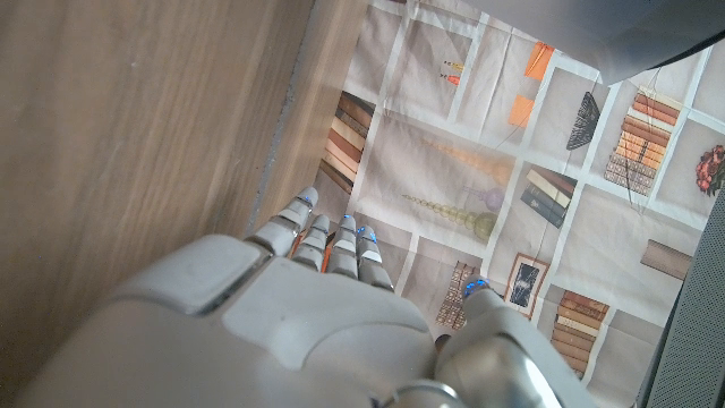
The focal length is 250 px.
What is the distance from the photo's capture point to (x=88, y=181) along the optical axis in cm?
9.7

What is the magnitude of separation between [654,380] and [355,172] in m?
1.575

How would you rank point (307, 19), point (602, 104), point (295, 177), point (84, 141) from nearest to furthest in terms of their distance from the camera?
point (84, 141)
point (307, 19)
point (295, 177)
point (602, 104)

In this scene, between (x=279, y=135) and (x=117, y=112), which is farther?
(x=279, y=135)

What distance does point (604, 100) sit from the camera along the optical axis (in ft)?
1.702

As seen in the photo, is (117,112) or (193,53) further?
(193,53)

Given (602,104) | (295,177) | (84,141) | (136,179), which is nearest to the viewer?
(84,141)

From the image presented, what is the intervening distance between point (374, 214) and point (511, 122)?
332 millimetres

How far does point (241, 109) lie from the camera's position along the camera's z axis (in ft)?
0.606

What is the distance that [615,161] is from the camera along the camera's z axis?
529 millimetres

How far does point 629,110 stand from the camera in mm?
520

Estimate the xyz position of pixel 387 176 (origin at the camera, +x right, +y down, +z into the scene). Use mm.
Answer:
(45, -71, 530)

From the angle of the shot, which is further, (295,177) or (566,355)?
(566,355)

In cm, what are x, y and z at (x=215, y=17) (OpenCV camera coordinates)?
(-8.0, -9.5, 13.4)

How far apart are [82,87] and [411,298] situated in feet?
1.775

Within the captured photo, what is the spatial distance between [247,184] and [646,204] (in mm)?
762

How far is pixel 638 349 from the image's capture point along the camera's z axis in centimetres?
55.9

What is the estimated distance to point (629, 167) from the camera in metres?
0.530

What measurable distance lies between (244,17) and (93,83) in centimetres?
9.8

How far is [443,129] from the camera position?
20.63 inches

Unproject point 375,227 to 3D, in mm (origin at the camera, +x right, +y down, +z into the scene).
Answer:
(18, 28, 526)

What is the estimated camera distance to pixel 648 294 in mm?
550

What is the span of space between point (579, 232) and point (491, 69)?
1.207ft
